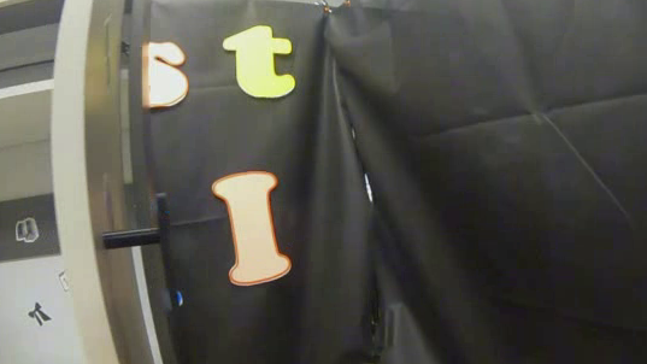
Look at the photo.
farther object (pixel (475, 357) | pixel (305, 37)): pixel (305, 37)
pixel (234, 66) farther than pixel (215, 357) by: 19.2 cm
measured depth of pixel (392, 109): 94.6 cm
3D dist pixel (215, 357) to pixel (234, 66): 88.6 cm
